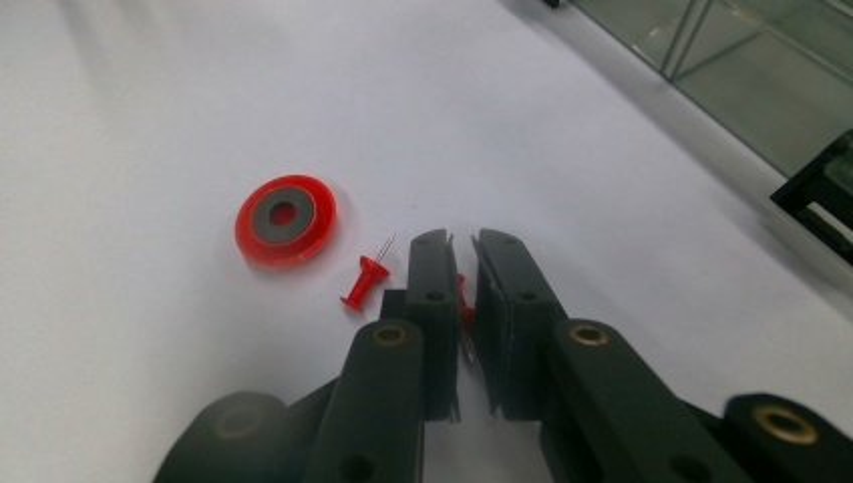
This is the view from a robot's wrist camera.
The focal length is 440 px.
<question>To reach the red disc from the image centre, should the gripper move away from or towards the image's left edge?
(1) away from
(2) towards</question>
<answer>2</answer>
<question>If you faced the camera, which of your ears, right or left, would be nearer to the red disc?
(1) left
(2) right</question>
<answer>2</answer>
